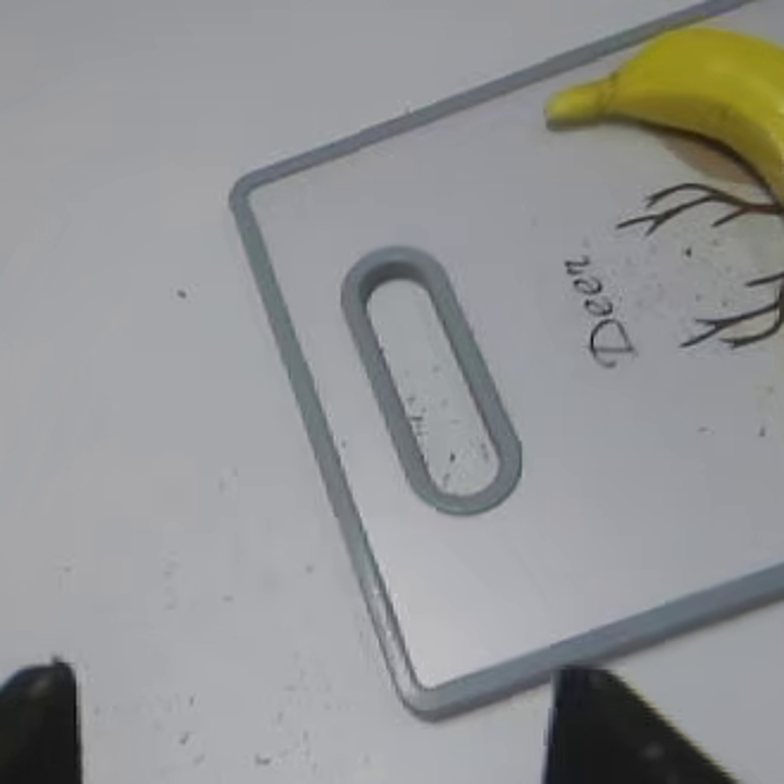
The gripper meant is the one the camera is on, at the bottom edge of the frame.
How close are the fingertips to the banana seen at (730, 86), distance-wise? Use metres. Roughly is fine. 0.36 m
